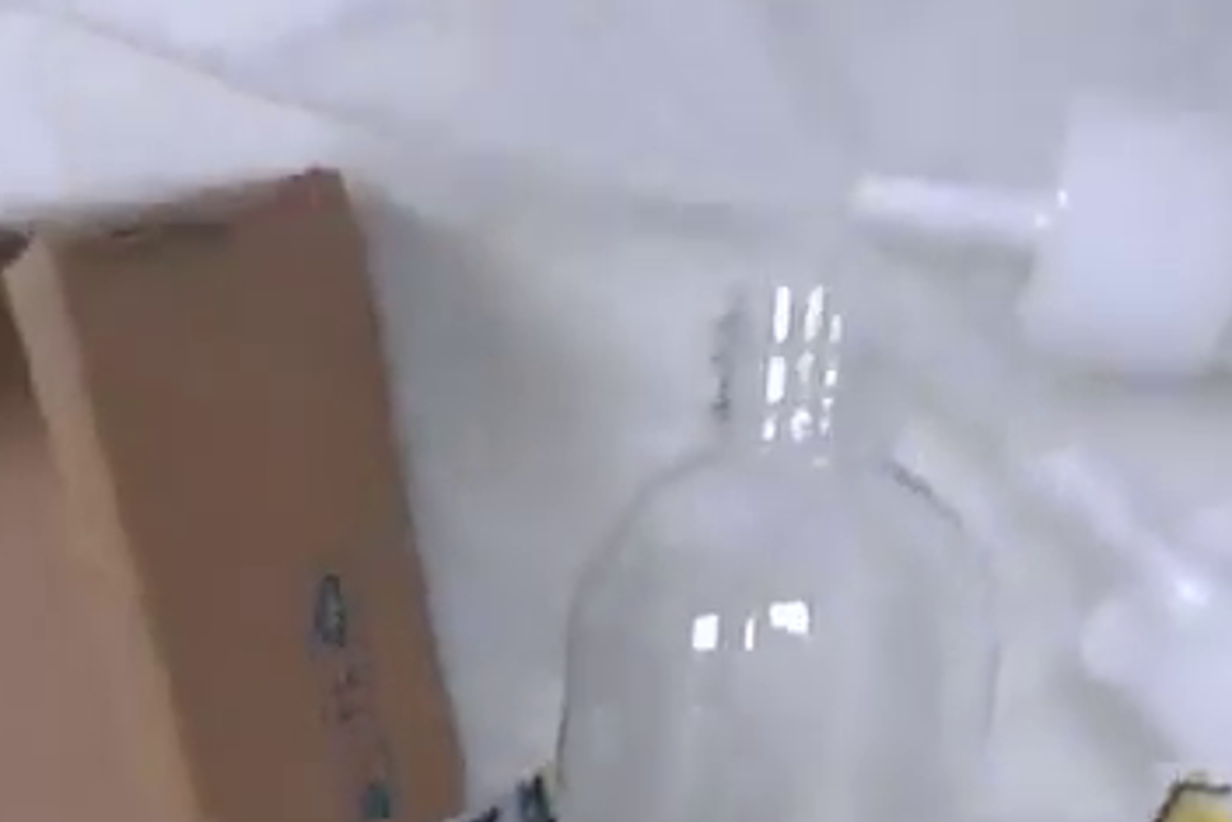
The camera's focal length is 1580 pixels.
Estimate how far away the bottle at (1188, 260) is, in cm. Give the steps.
Actual size: about 2.3 cm
Opposite edges: (1167, 376), (1216, 118)
Size in pixels = sqrt((1216 - 1167)^2 + (376 - 118)^2) = 263 px
Distance from the camera = focal length * actual size / size in pixels = 1580 * 2.3 / 263 = 13.8 cm
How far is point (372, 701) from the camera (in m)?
0.170
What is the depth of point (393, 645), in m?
0.176
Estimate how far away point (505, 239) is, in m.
0.169
